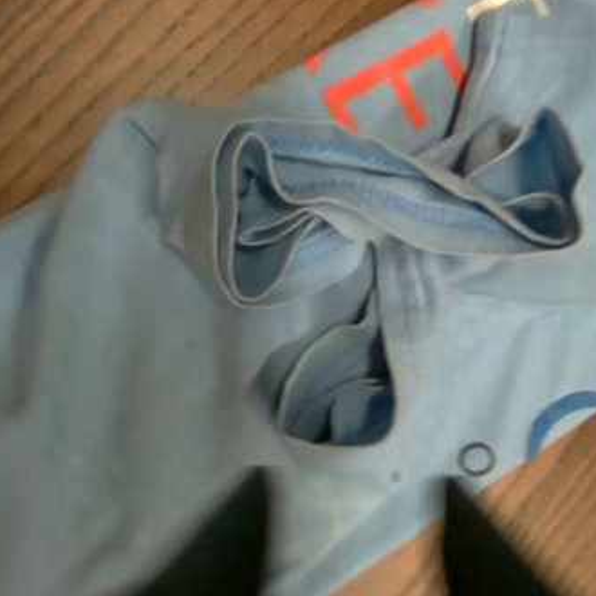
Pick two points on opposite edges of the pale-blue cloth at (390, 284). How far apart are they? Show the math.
Physical span ≈ 18.4 cm
Endpoints: (272, 82), (500, 474)
Span in the image = √((500 - 272)² + (474 - 82)²) = 453 px
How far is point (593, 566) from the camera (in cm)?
27.9
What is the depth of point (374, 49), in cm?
21.6
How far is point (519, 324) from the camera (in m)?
0.245
